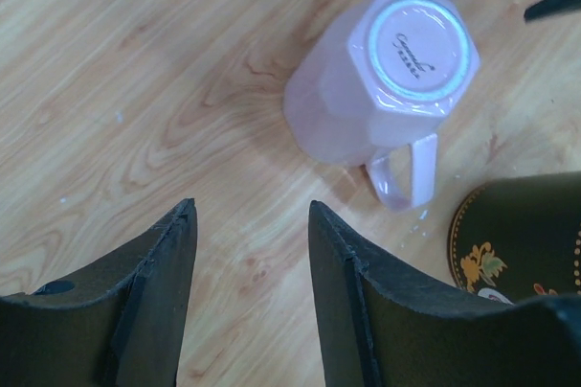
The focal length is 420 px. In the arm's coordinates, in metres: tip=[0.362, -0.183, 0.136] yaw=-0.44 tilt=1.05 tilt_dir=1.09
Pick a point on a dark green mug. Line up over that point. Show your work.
Dark green mug: at (550, 236)
Where the gripper would land: (239, 216)
Gap right in the image ~ 0.151 m
Gap up in the image ~ -0.011 m
Image right, in the arm's axes = (cos(yaw), sin(yaw)) = (cos(-0.44), sin(-0.44)) = (0.905, -0.426)
Image up, in the arm's axes = (-sin(yaw), cos(yaw)) = (0.426, 0.905)
Move = gap right * image right + gap up * image up = 0.151 * (0.905, -0.426) + (-0.011) * (0.426, 0.905) = (0.132, -0.074) m
Goal = tip + move = (0.362, -0.183) + (0.132, -0.074) = (0.494, -0.257) m
Distance to move = sqrt(0.132**2 + (-0.074)**2) = 0.151 m
Lined up to begin with (within 0.02 m)? 0.151 >= 0.02, so no
